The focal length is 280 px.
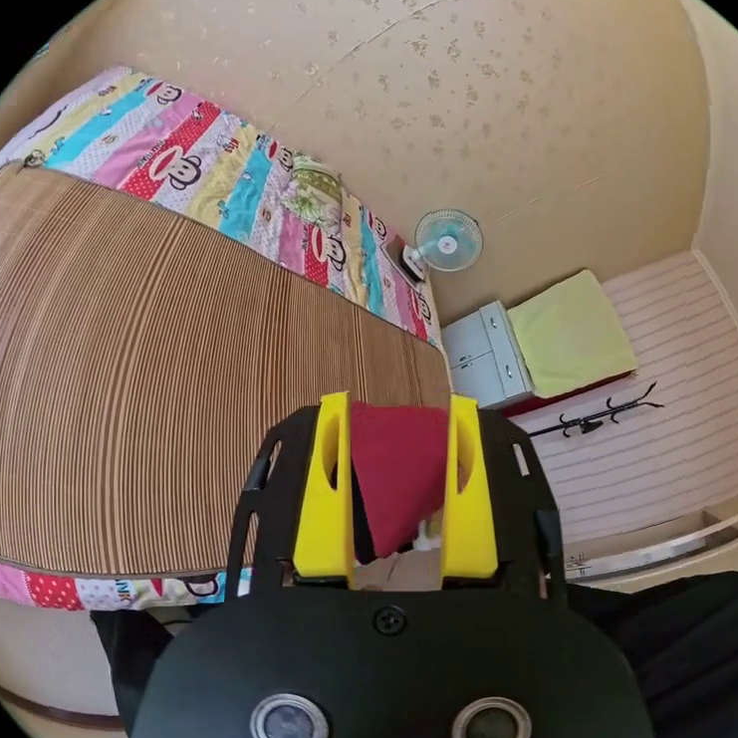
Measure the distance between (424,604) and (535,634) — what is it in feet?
0.079

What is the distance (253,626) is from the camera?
0.039 meters

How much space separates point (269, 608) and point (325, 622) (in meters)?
0.013

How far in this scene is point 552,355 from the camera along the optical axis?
4.947ft

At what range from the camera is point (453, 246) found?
43.86 inches

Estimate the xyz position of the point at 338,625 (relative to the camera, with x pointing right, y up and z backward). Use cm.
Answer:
(-0.8, -4.9, -3.9)

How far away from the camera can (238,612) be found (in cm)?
4.2

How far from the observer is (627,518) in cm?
129.8

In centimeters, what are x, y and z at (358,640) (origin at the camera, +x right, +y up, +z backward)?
(-0.4, -5.0, -3.6)

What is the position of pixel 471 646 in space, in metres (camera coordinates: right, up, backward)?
(0.017, -0.051, -0.032)

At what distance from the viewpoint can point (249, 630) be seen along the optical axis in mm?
38

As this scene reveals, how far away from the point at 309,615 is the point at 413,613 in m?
0.021

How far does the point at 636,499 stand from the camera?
128.6 centimetres

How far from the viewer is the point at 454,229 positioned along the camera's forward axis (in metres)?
1.088

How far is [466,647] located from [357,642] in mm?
21

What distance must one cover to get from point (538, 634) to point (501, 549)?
26 millimetres

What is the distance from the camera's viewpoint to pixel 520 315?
65.39 inches
